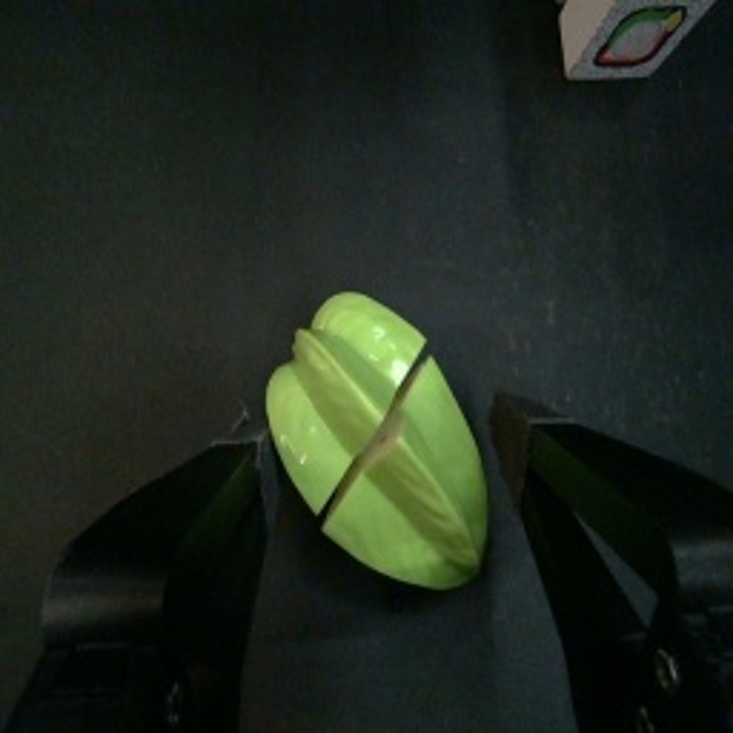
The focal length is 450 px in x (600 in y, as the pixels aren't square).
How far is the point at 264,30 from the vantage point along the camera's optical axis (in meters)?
0.145

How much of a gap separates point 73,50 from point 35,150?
0.089ft

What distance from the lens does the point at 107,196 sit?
0.138 meters

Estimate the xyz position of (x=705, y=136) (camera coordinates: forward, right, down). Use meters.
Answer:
(0.151, 0.114, -0.058)

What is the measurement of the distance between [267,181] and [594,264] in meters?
0.107

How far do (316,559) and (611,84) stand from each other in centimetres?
15.2

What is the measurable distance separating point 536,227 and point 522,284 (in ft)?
0.050

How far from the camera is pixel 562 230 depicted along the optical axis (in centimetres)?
14.5

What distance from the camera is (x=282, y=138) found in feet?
0.468

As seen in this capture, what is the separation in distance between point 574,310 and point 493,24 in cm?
7.7

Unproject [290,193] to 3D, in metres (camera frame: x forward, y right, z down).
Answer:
(0.141, -0.025, -0.040)

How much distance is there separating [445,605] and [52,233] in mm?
146

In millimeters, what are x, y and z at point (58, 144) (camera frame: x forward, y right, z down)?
(138, -96, -51)

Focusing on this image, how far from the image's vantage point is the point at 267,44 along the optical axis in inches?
5.71

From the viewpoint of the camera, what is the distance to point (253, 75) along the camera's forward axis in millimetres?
144

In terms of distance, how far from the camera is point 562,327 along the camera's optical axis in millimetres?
143

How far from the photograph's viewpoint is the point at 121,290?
13.6 centimetres

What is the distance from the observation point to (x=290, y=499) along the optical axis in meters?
0.134
